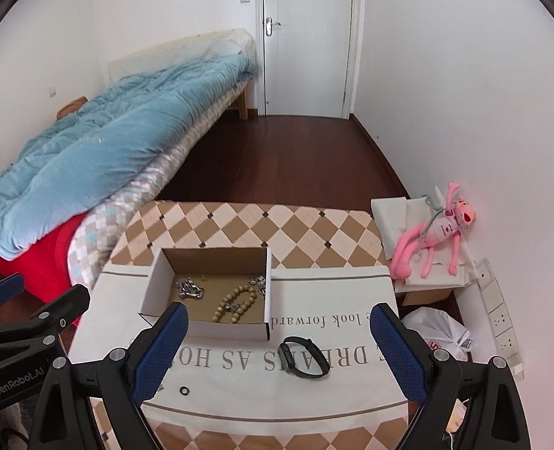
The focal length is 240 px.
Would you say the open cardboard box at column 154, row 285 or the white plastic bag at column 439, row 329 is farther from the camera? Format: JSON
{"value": "white plastic bag"}
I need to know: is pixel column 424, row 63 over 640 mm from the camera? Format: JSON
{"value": true}
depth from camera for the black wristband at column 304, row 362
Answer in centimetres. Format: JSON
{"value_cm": 29.1}
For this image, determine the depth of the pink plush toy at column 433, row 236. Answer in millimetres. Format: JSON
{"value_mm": 733}
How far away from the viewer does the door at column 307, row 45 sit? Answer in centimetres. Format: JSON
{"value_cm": 172.1}
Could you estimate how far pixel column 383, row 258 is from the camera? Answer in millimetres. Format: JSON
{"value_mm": 423}
